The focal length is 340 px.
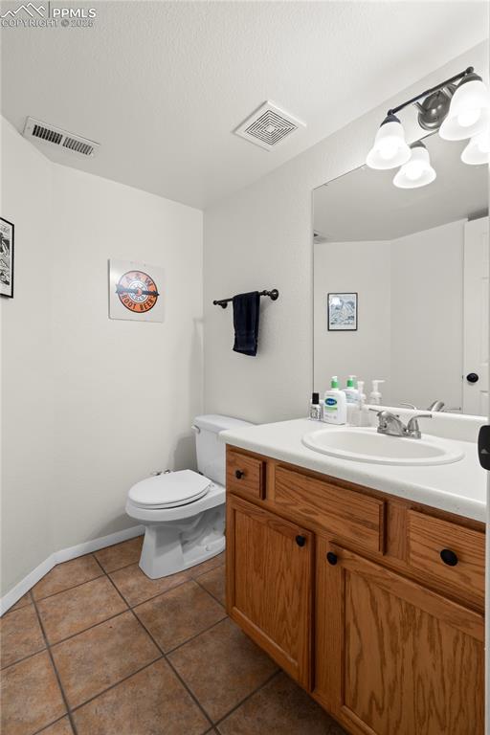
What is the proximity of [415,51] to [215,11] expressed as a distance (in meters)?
0.71

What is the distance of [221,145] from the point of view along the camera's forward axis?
1779 millimetres

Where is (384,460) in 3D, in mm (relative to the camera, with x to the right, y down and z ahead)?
(382, 256, 940)

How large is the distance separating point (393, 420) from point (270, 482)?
1.70 feet

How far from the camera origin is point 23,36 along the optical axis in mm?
1173

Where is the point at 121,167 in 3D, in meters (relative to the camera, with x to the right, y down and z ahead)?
(-0.71, -1.15, 1.96)

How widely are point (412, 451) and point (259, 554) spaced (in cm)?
66

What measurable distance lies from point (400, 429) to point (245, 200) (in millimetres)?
1685

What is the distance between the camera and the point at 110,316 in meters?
2.15

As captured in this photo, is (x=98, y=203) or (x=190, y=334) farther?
(x=190, y=334)

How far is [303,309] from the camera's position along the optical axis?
1.82 meters

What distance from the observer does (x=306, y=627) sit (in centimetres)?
106

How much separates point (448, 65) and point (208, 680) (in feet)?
7.91

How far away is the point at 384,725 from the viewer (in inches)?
34.4

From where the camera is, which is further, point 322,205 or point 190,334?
point 190,334

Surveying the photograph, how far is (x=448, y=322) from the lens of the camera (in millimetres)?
1313

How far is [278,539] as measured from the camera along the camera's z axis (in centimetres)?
118

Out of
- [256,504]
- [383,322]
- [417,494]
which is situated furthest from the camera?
[383,322]

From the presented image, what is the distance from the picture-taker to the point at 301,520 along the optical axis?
1097 millimetres

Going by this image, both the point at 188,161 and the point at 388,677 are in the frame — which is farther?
the point at 188,161

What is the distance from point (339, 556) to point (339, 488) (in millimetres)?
194

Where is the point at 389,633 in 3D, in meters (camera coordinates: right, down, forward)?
(0.36, 0.66, 0.86)

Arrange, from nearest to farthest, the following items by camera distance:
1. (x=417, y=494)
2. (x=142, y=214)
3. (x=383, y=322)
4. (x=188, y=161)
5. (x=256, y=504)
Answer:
(x=417, y=494) < (x=256, y=504) < (x=383, y=322) < (x=188, y=161) < (x=142, y=214)
